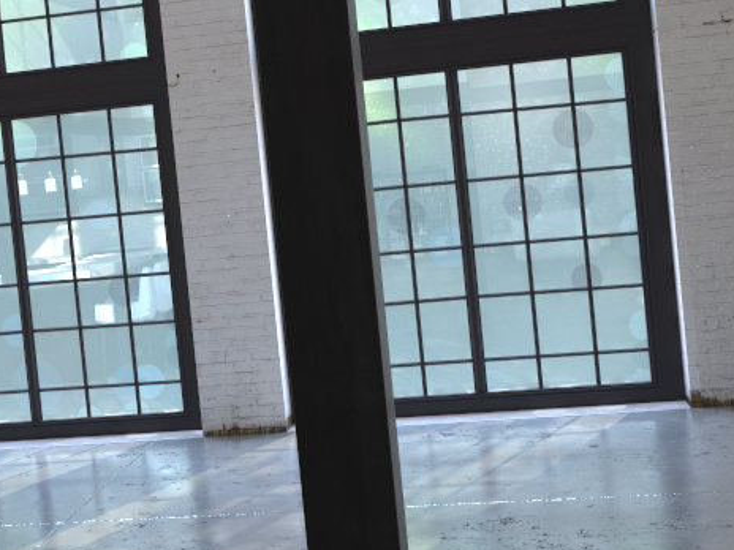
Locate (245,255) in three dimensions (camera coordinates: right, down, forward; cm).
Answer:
(-77, -13, 897)

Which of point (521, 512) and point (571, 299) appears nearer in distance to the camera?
point (521, 512)

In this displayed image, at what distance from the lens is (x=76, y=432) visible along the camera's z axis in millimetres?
9440

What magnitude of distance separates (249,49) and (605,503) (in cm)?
374

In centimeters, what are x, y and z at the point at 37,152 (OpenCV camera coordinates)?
(-224, -83, 935)

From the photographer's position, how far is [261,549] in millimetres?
6360

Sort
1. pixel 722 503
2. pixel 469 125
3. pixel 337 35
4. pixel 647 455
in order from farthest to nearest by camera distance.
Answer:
pixel 469 125
pixel 647 455
pixel 722 503
pixel 337 35

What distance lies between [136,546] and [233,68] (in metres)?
3.47

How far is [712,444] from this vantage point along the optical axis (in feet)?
25.5

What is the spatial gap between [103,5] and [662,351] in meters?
4.24

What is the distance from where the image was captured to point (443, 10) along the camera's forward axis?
29.5ft

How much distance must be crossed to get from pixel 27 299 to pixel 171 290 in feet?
3.37

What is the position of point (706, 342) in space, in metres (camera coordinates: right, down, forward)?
(2.02, 0.40, 8.77)

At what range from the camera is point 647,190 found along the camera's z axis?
8.97 m

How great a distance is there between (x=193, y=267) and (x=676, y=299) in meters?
3.02

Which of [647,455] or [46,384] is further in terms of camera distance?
[46,384]

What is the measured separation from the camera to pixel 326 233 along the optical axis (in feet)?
7.80

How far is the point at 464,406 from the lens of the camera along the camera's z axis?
30.2ft

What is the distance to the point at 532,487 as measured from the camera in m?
7.13

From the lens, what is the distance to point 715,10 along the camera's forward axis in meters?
8.58

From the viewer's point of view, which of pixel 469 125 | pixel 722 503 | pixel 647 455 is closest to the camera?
pixel 722 503

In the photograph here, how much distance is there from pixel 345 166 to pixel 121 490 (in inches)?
224

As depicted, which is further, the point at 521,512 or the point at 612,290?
the point at 612,290
